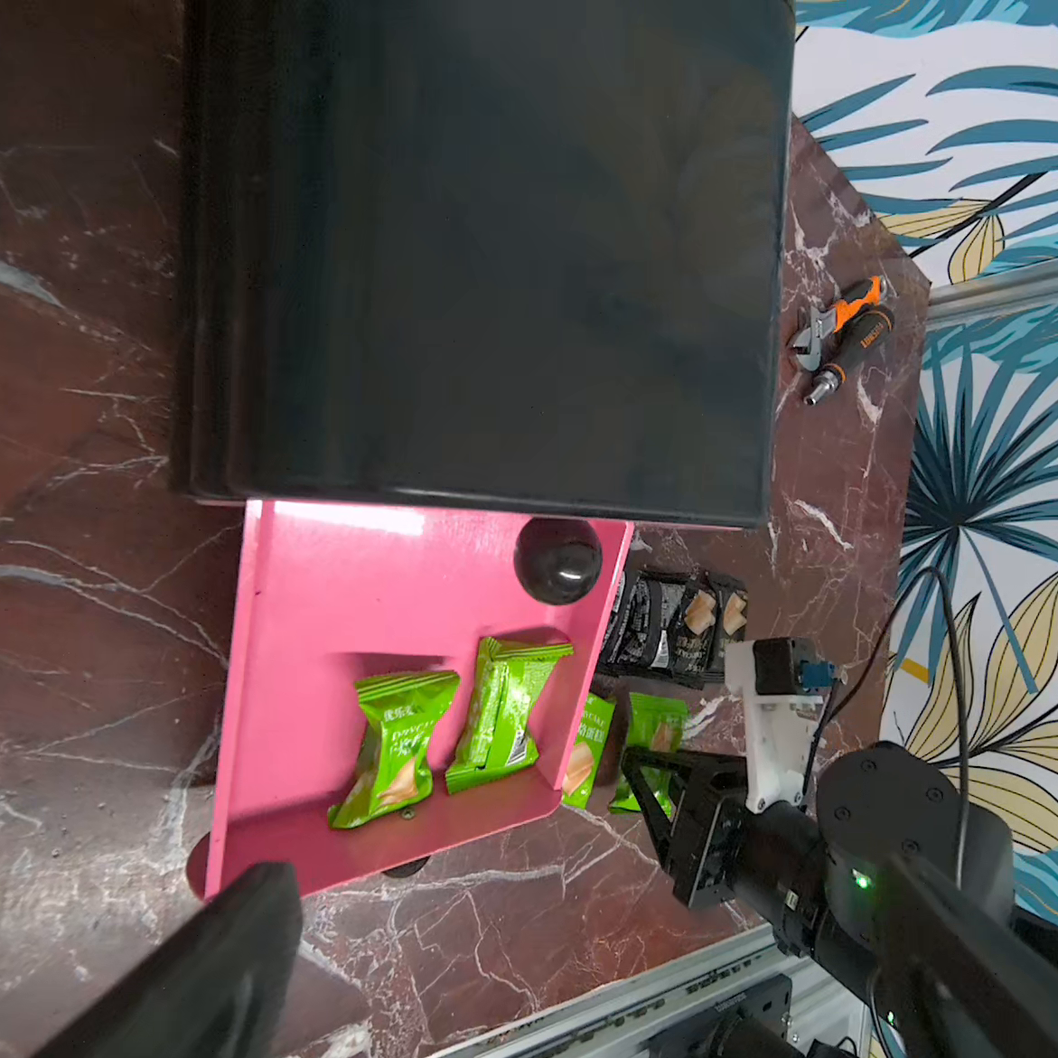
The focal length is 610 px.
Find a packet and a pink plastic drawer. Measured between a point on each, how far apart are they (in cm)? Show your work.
Packet: at (402, 702), depth ≈ 26.6 cm
Pink plastic drawer: at (372, 589), depth ≈ 26.2 cm
Gap across the image ≈ 4.8 cm
Depth gap = 26.6 - 26.2 = 0.4 cm
Distance = √(gap across the image² + depth gap²) = √(4.8² + 0.4²) = 4.8 cm
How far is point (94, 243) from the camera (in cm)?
24.4
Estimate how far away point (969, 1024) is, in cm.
7.9
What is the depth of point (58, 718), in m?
0.243
